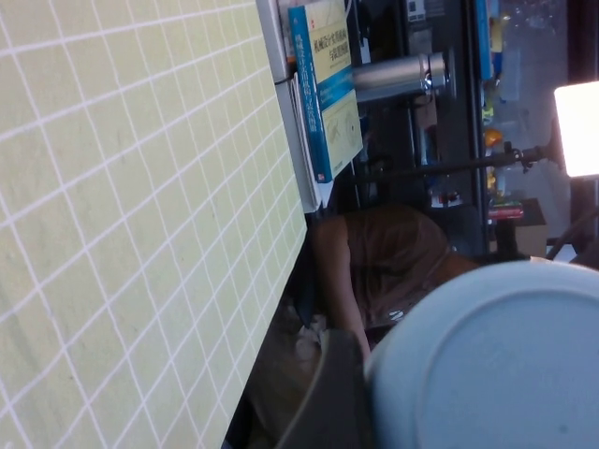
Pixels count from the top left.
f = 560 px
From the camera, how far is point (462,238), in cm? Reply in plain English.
The depth at point (462,238) is 179.8 cm.
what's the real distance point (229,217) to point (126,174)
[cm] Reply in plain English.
The real-world distance between point (229,217) and point (126,174) is approximately 17.7 cm.
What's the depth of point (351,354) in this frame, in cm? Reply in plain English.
The distance between the lens and point (351,354) is 9.9 cm.
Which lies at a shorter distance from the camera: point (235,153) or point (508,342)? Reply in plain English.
From the camera's viewpoint, the closer of point (235,153) and point (508,342) is point (508,342).
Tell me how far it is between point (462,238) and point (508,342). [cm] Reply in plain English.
Taking depth into account, point (462,238) and point (508,342) are 178.0 cm apart.
